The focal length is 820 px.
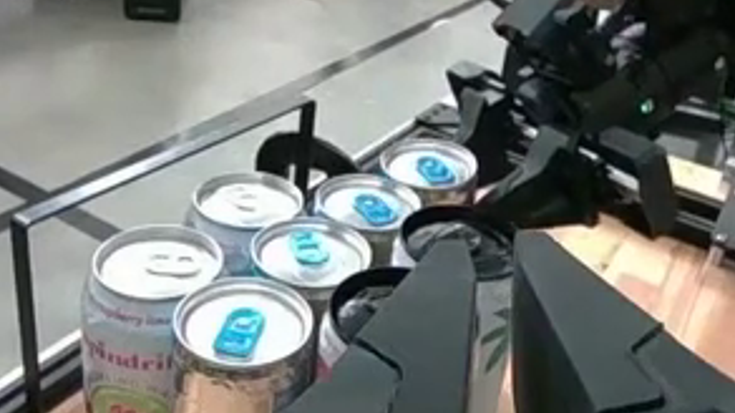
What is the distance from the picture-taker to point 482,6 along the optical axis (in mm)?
4348

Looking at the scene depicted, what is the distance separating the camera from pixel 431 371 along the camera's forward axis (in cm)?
7.0

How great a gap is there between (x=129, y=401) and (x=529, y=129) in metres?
0.269

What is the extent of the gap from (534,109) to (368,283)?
0.686 ft

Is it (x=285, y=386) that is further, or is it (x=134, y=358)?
(x=134, y=358)

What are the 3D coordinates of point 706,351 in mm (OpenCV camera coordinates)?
(256, 109, 617)

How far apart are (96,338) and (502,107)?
0.270 meters

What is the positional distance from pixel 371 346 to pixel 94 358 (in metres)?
0.304

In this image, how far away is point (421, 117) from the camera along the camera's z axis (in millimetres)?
882

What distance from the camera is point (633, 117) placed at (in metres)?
0.461

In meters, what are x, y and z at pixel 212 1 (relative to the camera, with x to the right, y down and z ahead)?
(-0.752, -1.005, 3.944)

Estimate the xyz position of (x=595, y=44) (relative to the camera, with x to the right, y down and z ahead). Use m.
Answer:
(0.125, -0.089, 0.437)

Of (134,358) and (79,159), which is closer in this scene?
(134,358)

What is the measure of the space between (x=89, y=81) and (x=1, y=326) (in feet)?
4.588

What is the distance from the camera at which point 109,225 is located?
2.222 m

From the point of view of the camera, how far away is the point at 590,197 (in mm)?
437

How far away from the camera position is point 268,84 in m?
3.181

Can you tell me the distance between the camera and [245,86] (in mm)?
3137

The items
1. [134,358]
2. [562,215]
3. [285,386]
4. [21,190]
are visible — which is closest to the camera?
[285,386]

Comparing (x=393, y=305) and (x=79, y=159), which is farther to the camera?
(x=79, y=159)

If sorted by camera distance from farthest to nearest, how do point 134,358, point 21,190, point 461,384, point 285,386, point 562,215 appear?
point 21,190 > point 562,215 > point 134,358 > point 285,386 > point 461,384

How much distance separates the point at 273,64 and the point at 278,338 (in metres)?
3.118

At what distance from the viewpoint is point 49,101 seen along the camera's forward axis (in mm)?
2842
